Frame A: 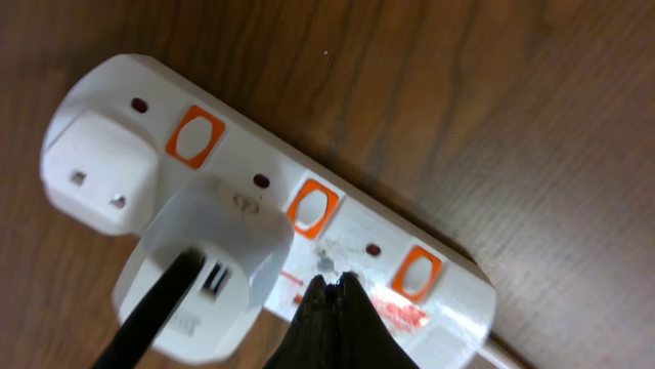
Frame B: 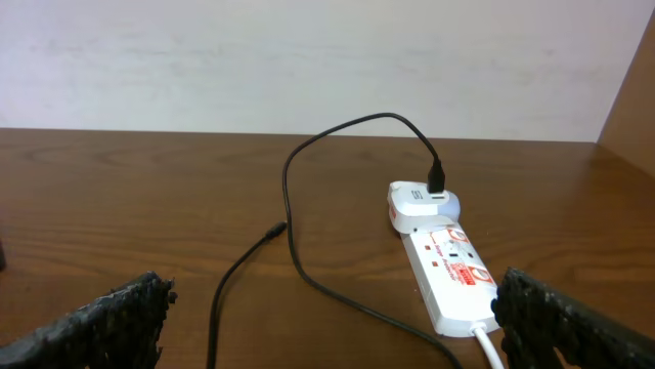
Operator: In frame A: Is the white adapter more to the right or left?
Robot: left
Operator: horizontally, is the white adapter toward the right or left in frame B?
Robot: right
